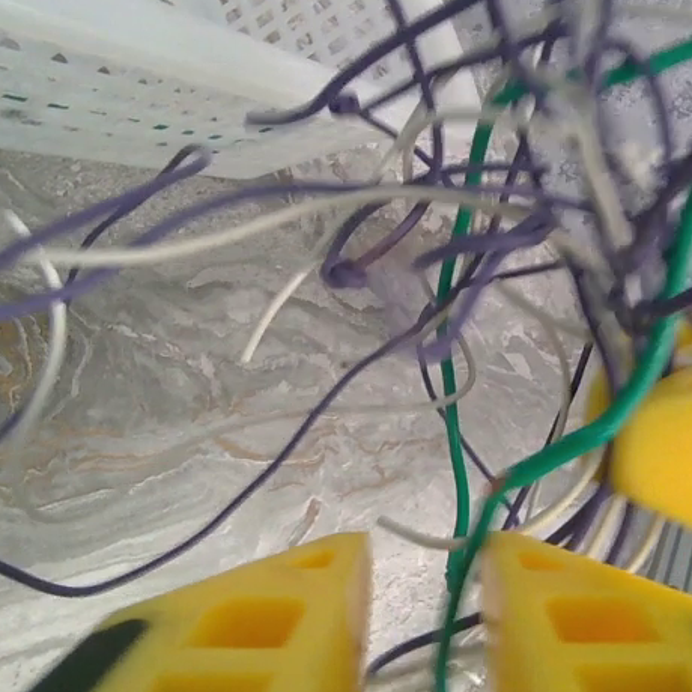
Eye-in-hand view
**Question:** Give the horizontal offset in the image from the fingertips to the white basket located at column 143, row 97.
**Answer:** Left 7.5 cm

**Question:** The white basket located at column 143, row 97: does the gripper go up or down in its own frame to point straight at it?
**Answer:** Up

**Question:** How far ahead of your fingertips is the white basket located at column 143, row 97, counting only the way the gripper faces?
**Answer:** 9.9 cm

